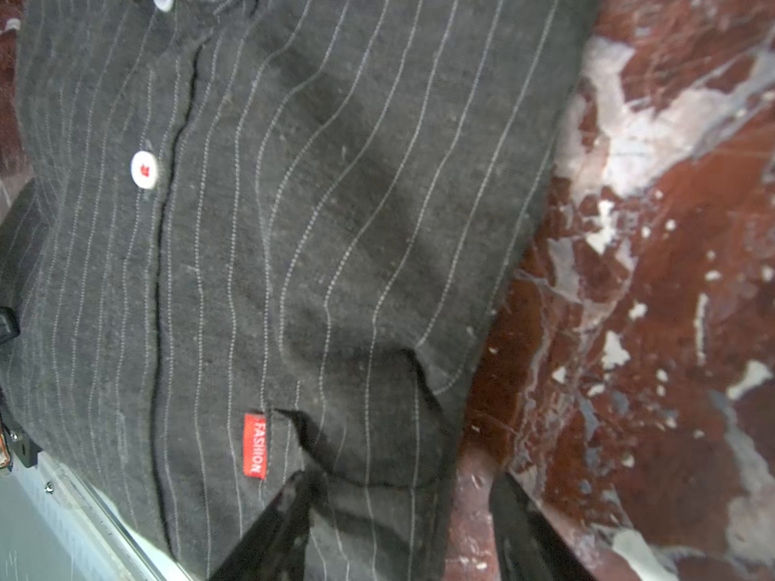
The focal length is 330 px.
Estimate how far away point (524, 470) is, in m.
0.107
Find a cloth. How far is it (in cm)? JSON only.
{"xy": [288, 287], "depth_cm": 9.1}
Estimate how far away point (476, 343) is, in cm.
9.4
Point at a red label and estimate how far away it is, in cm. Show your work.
Location: (256, 422)
Endpoints: (255, 414), (255, 477)
Size in the image = 477 - 414 = 63 px
Physical size: about 2.1 cm
Depth = focal length * physical size / size in the image = 330 * 2.1 / 63 = 11.0 cm
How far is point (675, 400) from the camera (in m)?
0.087
